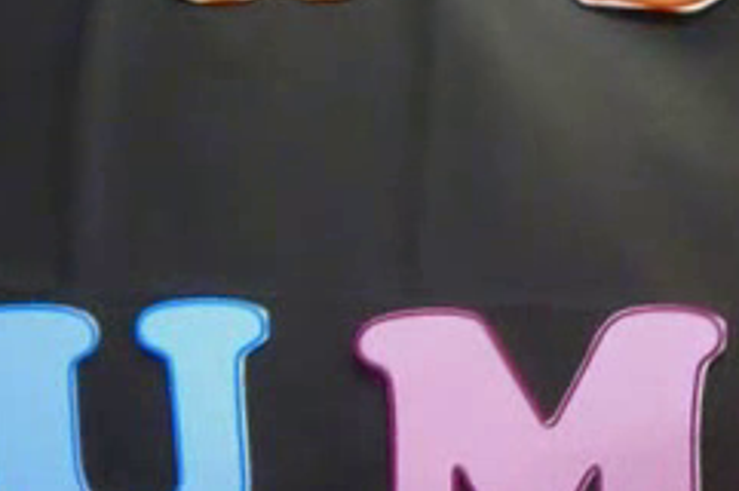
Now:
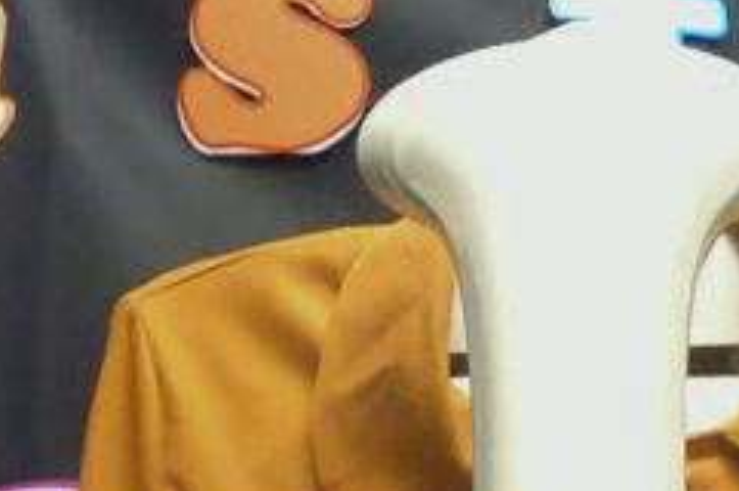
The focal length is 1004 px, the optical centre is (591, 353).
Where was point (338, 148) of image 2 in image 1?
[715, 9]
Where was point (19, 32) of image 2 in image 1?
out of view
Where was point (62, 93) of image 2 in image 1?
out of view
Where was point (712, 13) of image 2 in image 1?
out of view
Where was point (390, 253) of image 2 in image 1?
out of view
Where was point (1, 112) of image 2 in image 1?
out of view
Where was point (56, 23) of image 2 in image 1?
out of view
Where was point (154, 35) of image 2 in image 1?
out of view
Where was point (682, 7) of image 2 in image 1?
out of view
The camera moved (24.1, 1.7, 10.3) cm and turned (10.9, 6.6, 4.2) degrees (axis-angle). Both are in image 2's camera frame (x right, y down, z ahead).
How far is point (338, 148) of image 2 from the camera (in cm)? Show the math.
Match in image 1: (715, 9)
Lens distortion: too large to triangulate
Depth ≈ 96.9 cm
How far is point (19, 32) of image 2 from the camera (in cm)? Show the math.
Match in image 1: out of view, so can't triangulate
Depth ≈ 87.3 cm
